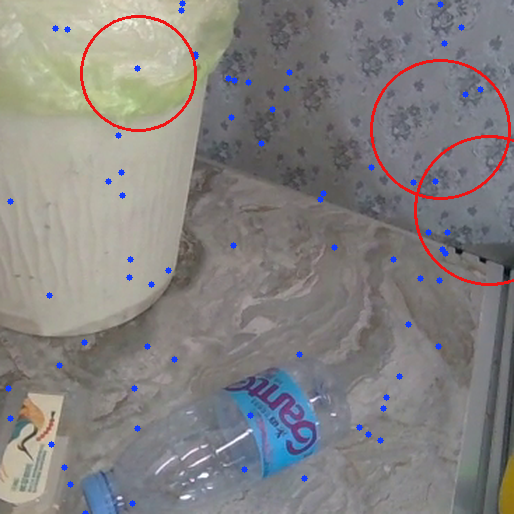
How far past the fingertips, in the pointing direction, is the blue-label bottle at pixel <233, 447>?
The blue-label bottle at pixel <233, 447> is 21 cm ahead.

